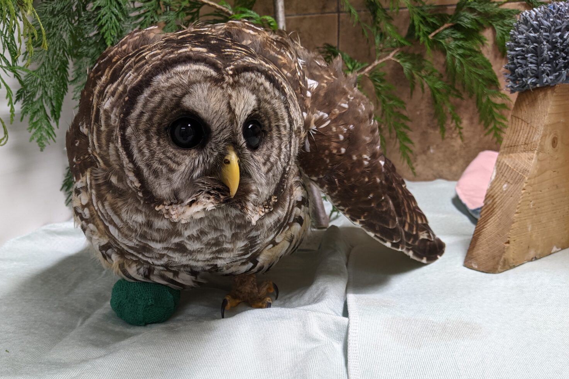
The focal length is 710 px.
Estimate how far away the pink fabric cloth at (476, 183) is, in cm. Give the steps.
Edges: (486, 150), (468, 209)
Actual size: about 6.9 cm
Size in the image = sqrt((486 - 468)^2 + (209 - 150)^2) = 62 px
Depth = focal length * actual size / size in the image = 710 * 6.9 / 62 = 79.0 cm
